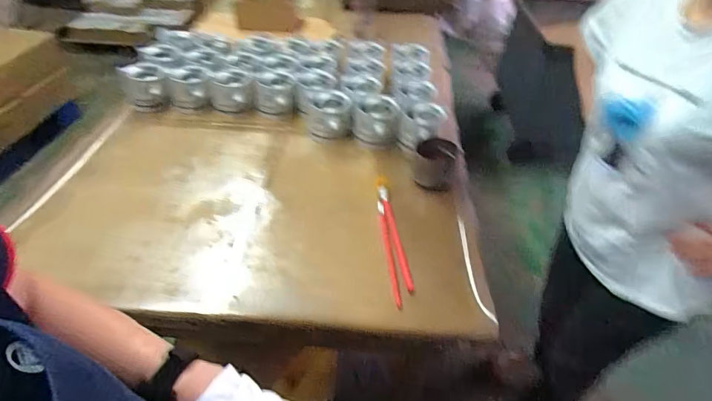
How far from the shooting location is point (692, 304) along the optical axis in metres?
0.767

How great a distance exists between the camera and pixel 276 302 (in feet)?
2.348

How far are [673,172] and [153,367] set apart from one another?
30.96 inches

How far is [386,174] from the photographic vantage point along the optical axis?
101.8 cm

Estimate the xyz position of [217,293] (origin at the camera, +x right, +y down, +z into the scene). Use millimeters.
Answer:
(-239, 161, 727)

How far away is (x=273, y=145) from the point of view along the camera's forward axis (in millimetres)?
1085

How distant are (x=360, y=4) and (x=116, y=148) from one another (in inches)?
51.23

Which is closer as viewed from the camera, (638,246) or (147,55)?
(638,246)

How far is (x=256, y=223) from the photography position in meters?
0.853

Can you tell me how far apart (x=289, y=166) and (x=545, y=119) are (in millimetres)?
2183

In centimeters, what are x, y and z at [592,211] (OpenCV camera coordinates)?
(47.4, 2.2, 84.5)

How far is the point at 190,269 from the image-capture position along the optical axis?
763 mm

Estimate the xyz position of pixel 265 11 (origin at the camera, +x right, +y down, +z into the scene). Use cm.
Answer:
(-37.5, -78.5, 175.0)

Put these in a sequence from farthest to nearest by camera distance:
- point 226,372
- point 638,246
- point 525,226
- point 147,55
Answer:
1. point 525,226
2. point 147,55
3. point 638,246
4. point 226,372

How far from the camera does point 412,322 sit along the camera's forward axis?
69.4 centimetres

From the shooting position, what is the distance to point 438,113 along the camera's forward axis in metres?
1.084

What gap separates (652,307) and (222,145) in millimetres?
1008

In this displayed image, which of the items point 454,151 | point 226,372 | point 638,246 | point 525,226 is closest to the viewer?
point 226,372

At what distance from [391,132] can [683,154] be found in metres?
0.576

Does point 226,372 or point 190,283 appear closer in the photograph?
point 226,372

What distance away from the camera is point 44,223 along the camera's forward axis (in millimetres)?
818

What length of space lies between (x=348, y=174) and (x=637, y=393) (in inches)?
61.25
